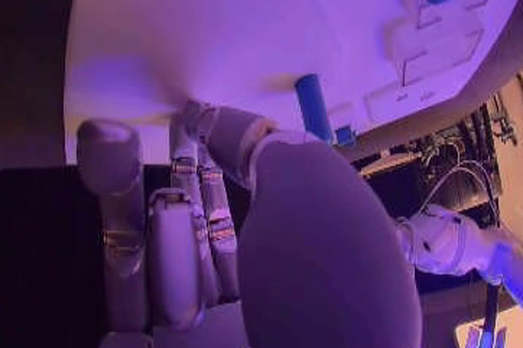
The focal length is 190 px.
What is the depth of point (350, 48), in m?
0.109
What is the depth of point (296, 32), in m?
0.093
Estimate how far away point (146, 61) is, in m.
0.082
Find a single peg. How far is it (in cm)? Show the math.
Position in the image: (315, 106)
Opposite edges: (300, 113), (326, 107)
Span in pixels = sqrt((326 - 300)^2 + (113 - 107)^2) = 27 px
Actual span ≈ 1.6 cm
Distance = focal length * actual span / span in pixels = 190 * 1.6 / 27 = 11.3 cm
